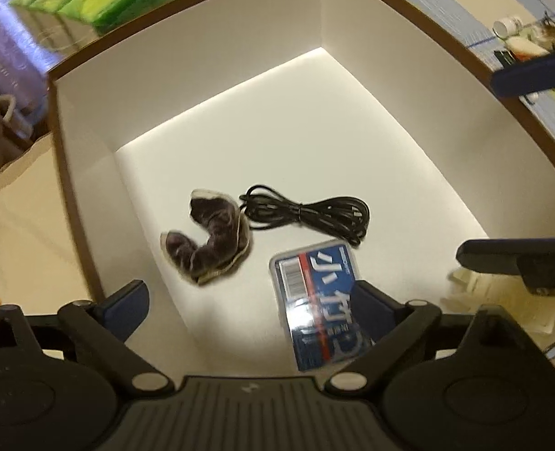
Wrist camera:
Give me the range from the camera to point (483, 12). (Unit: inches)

13.5 in.

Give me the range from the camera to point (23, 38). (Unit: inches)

38.1 in.

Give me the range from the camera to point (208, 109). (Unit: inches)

11.9 in.

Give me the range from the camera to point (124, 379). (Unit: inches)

2.3 in.

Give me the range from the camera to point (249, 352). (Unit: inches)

9.1 in.

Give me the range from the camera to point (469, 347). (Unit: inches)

2.8 in.

